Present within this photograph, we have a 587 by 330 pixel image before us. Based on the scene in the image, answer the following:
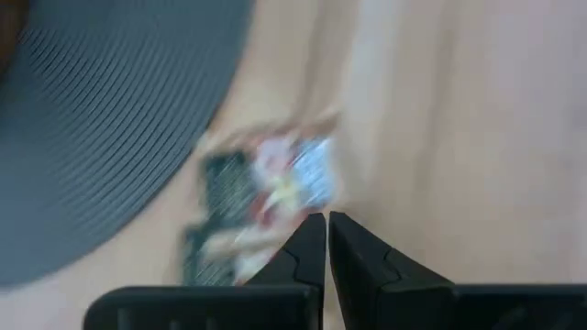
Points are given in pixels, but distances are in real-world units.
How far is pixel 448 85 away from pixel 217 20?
141mm

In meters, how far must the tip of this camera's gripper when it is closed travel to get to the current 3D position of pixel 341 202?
0.052

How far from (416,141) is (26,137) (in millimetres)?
239

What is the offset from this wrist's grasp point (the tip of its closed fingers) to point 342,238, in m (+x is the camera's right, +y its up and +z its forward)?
(0.003, -0.001, -0.025)

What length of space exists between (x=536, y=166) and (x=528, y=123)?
0.021m

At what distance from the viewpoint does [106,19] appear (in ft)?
0.640

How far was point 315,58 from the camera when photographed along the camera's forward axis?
0.566ft

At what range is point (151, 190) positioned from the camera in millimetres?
174

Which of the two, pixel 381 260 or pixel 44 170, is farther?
pixel 44 170

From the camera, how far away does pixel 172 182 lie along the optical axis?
174 mm

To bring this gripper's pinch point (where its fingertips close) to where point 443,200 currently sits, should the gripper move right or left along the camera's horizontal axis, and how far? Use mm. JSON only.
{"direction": "right", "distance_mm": 65}

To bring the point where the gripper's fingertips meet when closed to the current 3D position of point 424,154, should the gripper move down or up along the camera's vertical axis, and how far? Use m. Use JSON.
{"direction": "up", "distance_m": 0.027}

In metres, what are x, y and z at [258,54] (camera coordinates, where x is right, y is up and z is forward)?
(-0.023, 0.070, 0.180)

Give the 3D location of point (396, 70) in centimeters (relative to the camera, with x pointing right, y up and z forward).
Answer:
(5.5, 5.4, 16.1)

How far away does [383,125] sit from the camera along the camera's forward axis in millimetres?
159

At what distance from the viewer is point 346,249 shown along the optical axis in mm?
81

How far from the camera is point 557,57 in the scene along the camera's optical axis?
14.6cm

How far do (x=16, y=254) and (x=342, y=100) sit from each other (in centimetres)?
21.0

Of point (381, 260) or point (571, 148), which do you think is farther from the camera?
point (571, 148)

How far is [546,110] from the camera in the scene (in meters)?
0.144

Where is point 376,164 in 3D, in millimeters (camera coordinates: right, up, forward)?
(43, 2, 159)

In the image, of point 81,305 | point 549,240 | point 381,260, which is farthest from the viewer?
point 81,305

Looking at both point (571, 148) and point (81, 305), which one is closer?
point (571, 148)

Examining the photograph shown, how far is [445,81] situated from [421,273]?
0.413 feet

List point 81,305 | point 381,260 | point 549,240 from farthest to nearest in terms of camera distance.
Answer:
point 81,305 → point 549,240 → point 381,260

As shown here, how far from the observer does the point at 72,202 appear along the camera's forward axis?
17.7cm

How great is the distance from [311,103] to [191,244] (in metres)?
0.106
